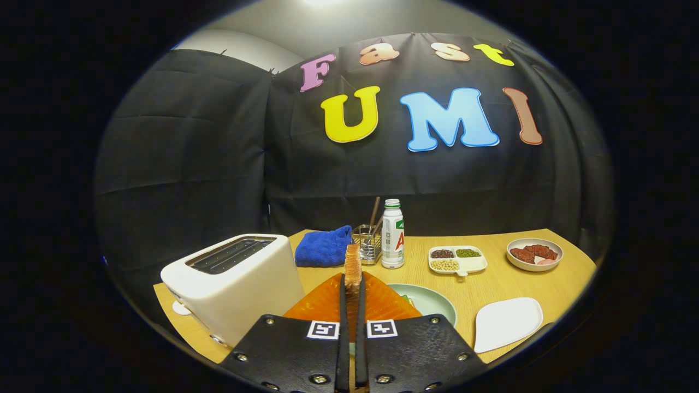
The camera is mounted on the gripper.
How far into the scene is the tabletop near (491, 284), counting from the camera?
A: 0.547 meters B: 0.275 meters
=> B
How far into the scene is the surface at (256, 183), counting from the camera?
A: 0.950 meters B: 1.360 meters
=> A
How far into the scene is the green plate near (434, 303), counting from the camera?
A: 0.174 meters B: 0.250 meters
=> B
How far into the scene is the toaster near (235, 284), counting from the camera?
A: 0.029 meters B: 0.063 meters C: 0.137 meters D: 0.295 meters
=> C
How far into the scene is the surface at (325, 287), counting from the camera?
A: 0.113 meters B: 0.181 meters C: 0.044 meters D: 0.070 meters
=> A
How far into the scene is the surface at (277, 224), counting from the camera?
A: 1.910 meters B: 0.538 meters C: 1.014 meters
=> C
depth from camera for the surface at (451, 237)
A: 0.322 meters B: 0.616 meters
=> B
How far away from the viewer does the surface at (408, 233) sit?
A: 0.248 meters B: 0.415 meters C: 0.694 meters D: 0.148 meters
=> C
